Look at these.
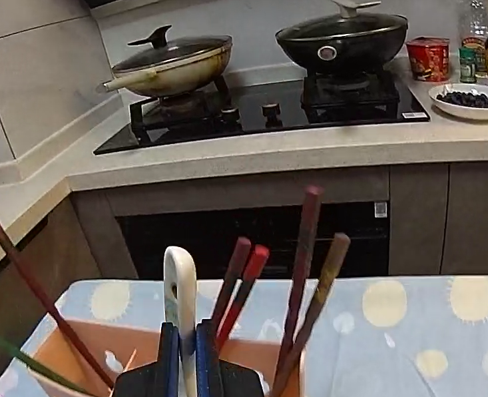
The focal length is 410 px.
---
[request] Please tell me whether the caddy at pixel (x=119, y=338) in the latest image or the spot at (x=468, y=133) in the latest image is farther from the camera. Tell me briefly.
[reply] Probably the spot at (x=468, y=133) in the latest image.
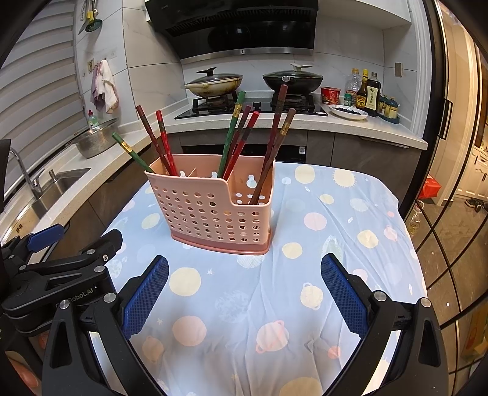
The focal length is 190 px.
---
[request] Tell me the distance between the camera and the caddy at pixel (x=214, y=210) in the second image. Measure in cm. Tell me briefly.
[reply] Around 26.1cm.
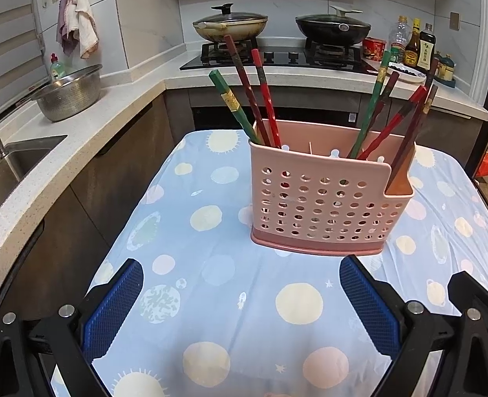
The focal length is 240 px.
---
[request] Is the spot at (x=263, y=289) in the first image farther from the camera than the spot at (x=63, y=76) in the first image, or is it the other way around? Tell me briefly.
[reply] Probably the spot at (x=63, y=76) in the first image.
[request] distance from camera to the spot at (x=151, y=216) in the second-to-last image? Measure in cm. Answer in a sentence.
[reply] I'd estimate 39.0cm.
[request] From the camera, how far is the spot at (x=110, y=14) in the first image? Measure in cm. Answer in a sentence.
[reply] I'd estimate 121.7cm.
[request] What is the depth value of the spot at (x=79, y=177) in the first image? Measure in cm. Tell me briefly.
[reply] Roughly 85.9cm.
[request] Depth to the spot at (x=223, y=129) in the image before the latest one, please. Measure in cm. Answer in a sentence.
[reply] Its depth is about 78.1cm.
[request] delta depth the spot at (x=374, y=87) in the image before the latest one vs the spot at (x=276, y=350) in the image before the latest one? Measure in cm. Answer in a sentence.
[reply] The gap is 51.4cm.
